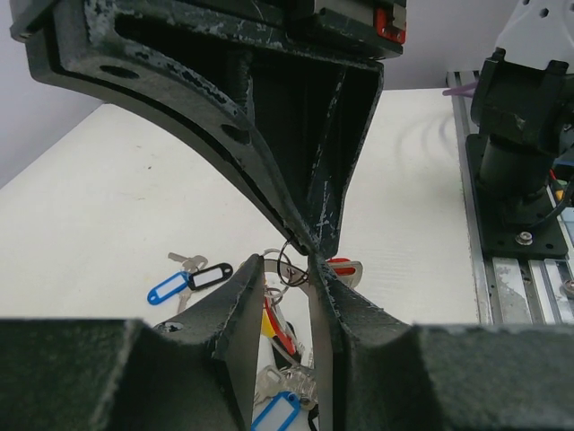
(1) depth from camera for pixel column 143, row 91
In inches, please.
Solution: approximately 3.3 in
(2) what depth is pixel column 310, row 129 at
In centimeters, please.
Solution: approximately 12.5 cm
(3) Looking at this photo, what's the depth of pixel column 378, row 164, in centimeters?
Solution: approximately 45.7 cm
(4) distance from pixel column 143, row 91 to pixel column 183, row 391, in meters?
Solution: approximately 0.068 m
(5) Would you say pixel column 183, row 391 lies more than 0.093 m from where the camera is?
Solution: nope
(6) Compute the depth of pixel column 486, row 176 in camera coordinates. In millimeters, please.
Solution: approximately 368 mm
